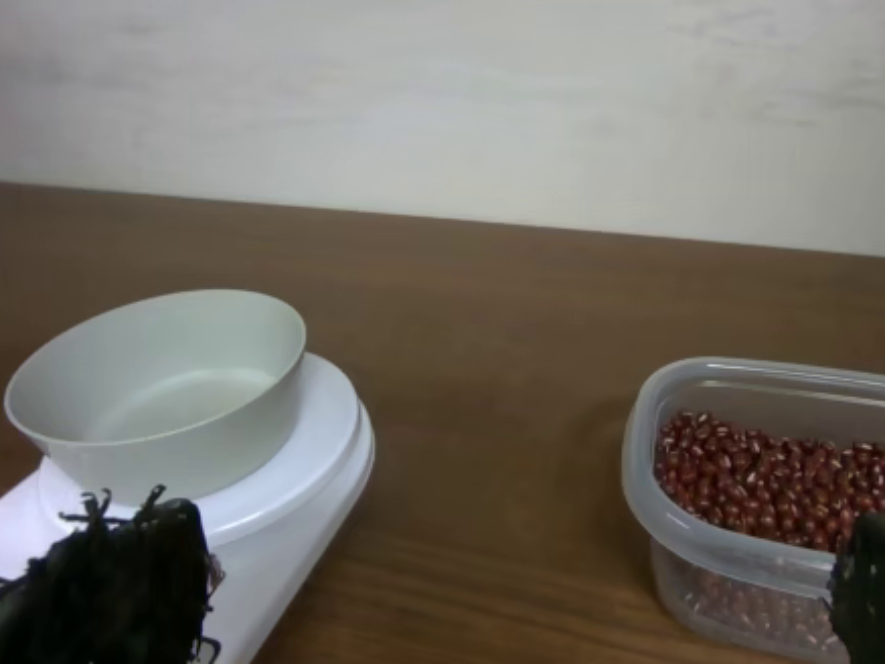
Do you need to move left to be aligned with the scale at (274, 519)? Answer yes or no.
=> Yes
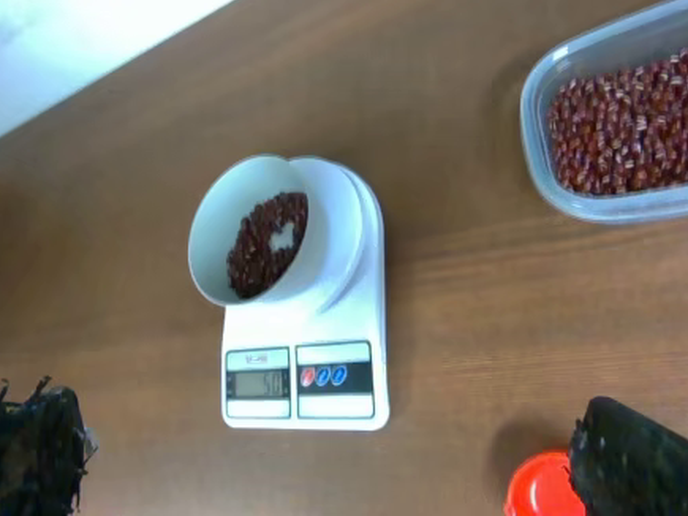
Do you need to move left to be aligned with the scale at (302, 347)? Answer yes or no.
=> Yes
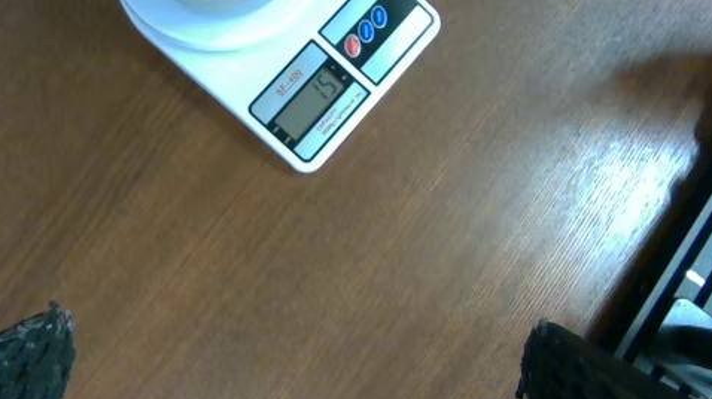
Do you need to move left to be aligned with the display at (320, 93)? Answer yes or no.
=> No
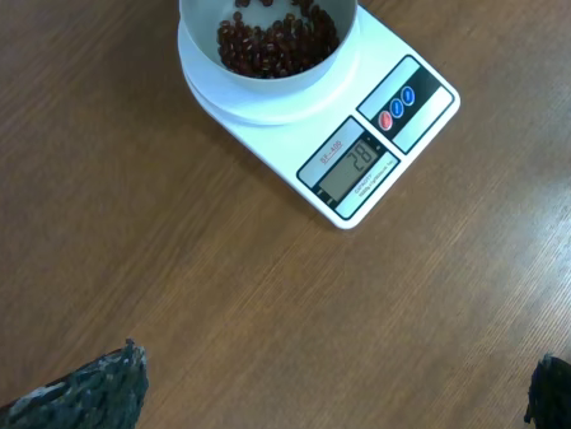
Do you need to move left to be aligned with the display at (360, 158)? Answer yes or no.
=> No
